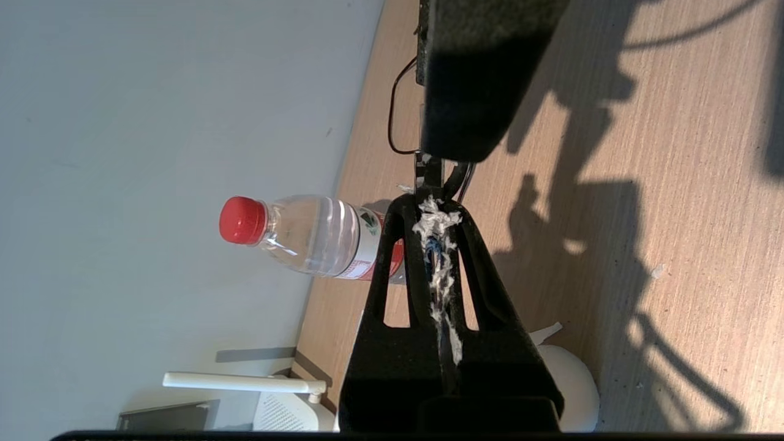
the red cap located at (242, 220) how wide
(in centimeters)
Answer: I'd estimate 3.2 centimeters.
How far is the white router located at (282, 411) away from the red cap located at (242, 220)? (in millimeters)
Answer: 309 millimeters
